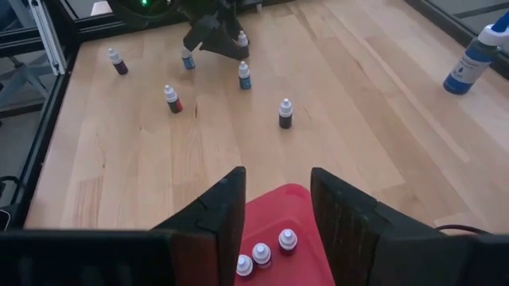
<question>hey, in this photo is the blue bottle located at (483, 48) on the left or right side of the red tray located at (280, 210)?</question>
<answer>Right</answer>
<question>Assess: does a 10 inches forward motion of the gripper take the fingertips past the red tray located at (280, 210)? Return a boolean.</question>
<answer>True</answer>
<question>Will the fingertips go beyond the blue bottle if the gripper is pushed forward 5 inches? Return a boolean.</question>
<answer>False</answer>
